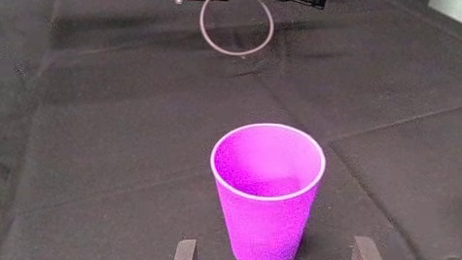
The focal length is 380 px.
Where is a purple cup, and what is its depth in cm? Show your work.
Location: (267, 167)
Endpoints: (235, 258), (280, 124)
Span in pixels = √((280 - 235)² + (258 - 124)²) = 141 px
Physical span ≈ 9.1 cm
Depth = focal length · physical span / span in pixels = 380 · 9.1 / 141 = 24.5 cm
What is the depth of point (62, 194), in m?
0.302
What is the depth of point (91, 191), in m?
0.305
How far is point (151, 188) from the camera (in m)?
0.308
